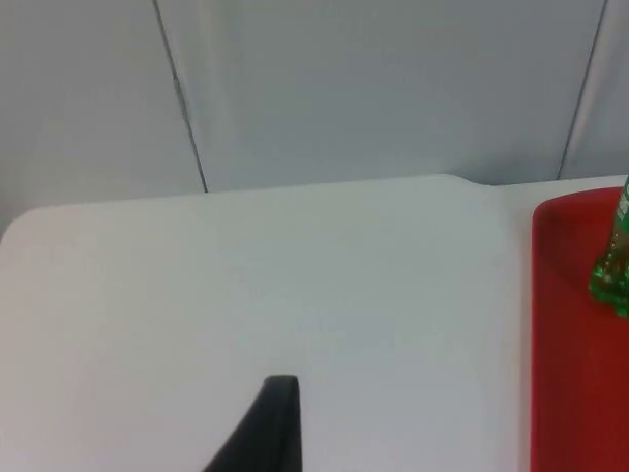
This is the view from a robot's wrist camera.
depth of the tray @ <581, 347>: 53.1 centimeters.
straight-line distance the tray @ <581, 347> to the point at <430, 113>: 26.2 centimeters.
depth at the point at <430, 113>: 63.6 centimeters.
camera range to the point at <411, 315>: 56.6 centimeters.
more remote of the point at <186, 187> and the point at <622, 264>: The point at <186, 187>.
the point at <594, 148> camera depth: 68.6 centimeters.
